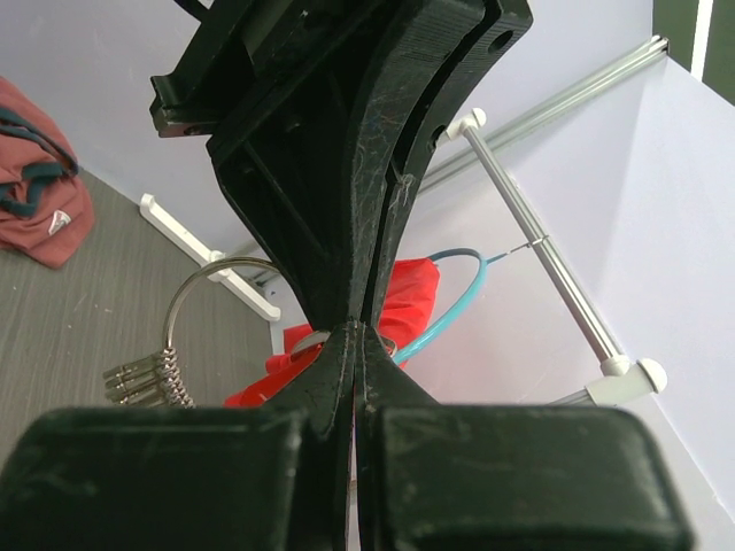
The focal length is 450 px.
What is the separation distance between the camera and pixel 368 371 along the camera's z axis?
0.101m

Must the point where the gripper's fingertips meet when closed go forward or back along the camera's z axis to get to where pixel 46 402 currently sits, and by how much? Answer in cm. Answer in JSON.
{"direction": "forward", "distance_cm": 33.3}

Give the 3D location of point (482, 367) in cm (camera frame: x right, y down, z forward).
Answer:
(19.8, 14.2, 73.4)

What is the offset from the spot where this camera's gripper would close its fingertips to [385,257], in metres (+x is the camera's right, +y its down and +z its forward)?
(0.010, -0.026, 0.004)

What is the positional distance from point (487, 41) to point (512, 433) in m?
0.113

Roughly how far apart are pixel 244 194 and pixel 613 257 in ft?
2.295

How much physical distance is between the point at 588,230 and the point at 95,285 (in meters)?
0.760

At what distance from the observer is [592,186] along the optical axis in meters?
0.777

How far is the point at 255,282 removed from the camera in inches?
41.70

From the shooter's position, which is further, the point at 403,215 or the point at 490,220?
the point at 490,220

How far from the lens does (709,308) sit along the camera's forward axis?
1.992ft

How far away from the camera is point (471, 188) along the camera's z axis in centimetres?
90.8

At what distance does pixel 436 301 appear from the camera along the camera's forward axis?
2.728ft

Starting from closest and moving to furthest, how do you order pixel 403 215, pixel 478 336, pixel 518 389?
pixel 403 215 → pixel 518 389 → pixel 478 336

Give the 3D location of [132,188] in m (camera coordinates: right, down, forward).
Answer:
(-0.401, -0.161, 0.785)

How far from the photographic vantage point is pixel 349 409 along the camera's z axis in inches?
3.27

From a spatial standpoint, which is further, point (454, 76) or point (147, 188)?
point (147, 188)

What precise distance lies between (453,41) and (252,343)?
0.833 m

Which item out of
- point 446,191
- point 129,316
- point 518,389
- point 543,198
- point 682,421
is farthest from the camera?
point 446,191

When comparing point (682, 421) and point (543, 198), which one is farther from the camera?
point (543, 198)

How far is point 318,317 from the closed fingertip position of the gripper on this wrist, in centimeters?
2.0

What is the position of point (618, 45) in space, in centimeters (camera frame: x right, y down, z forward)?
(47.4, -43.4, 82.3)

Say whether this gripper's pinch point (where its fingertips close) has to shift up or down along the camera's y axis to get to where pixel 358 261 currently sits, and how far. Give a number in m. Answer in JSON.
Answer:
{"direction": "up", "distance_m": 0.024}

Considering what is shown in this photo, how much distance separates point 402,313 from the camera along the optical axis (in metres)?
0.490

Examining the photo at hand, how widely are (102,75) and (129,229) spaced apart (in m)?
0.232

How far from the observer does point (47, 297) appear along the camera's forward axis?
543 millimetres

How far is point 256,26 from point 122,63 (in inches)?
27.22
